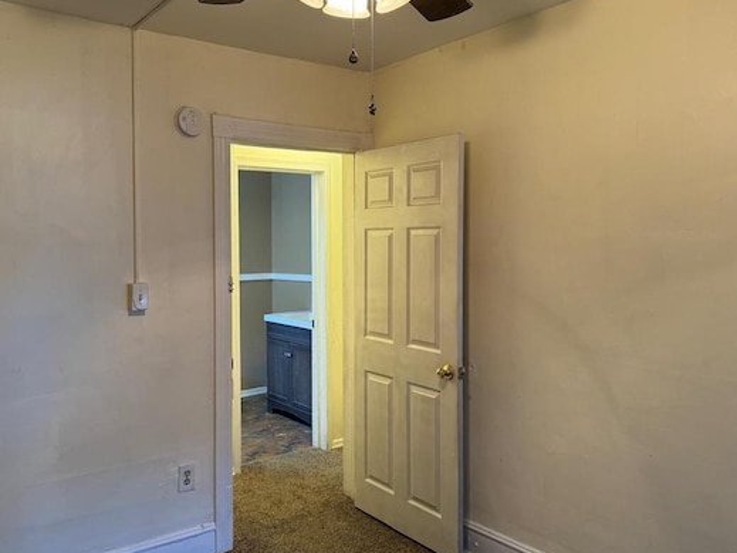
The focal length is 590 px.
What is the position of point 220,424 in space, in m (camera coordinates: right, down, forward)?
(-0.72, 0.72, 2.85)

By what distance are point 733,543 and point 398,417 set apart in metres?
1.48

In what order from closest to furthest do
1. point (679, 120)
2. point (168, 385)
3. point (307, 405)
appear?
point (679, 120)
point (168, 385)
point (307, 405)

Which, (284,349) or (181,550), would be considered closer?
(181,550)

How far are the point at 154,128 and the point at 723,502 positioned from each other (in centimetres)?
264

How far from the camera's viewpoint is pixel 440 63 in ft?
9.54

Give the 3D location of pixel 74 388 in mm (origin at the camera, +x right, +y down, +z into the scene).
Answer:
(-1246, 475, 2439)

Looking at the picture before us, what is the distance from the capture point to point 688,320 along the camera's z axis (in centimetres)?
208

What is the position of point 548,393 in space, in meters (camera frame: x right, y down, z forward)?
(0.75, 0.49, 2.51)

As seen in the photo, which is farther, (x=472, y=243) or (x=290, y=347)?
(x=290, y=347)

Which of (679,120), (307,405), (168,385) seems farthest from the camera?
(307,405)

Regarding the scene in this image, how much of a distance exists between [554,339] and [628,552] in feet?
2.70

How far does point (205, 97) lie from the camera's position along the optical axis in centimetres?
276

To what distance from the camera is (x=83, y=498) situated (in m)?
2.48

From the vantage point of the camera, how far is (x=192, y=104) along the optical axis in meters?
2.72

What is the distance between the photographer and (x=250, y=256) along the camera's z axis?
5802 mm

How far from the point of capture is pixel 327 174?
4.08 meters

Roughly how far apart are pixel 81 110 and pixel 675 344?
98.3 inches

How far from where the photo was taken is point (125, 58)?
252cm

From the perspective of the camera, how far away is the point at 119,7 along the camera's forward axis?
2291 mm

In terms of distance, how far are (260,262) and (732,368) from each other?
4526 millimetres

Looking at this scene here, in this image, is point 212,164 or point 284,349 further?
point 284,349

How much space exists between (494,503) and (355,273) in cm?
135
